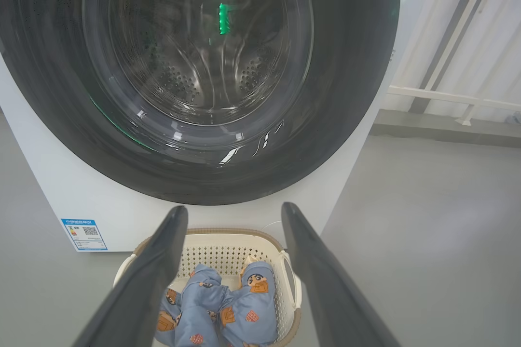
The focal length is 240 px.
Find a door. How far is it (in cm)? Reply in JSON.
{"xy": [203, 183], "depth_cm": 40.3}
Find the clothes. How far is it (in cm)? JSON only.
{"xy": [241, 308], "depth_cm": 41.7}
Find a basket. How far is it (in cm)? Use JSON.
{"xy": [222, 233], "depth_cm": 49.3}
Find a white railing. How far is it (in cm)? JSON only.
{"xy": [463, 100], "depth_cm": 119.7}
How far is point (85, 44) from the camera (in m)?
0.30
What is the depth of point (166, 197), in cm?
41.4
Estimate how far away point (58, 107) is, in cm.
31.5
